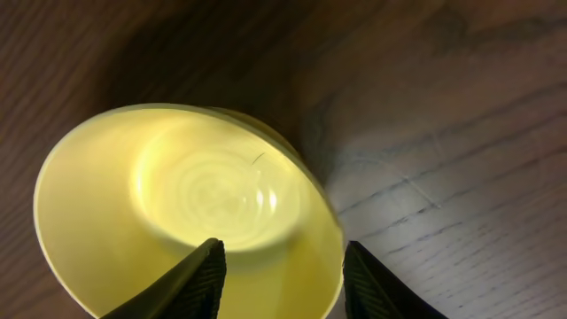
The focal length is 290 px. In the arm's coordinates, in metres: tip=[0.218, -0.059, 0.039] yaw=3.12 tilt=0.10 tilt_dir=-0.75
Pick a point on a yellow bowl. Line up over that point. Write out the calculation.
Yellow bowl: pixel (133, 195)
Where the gripper would land: (288, 196)
Error right in the picture ~ -0.077 m
Error up in the picture ~ -0.002 m
Picture right, in the arm's axes = (cos(yaw), sin(yaw)) = (cos(3.12), sin(3.12)) = (-1.000, 0.022)
Picture up, in the arm's axes = (-sin(yaw), cos(yaw)) = (-0.022, -1.000)
Move = error right * picture right + error up * picture up = -0.077 * (-1.000, 0.022) + (-0.002) * (-0.022, -1.000) = (0.077, 0.000) m
Goal = tip + move = (0.218, -0.059) + (0.077, 0.000) = (0.295, -0.059) m
Length of the move = sqrt(0.077**2 + 0.000**2) = 0.077 m
Already lined up (within 0.02 m)? 0.077 >= 0.02, so no
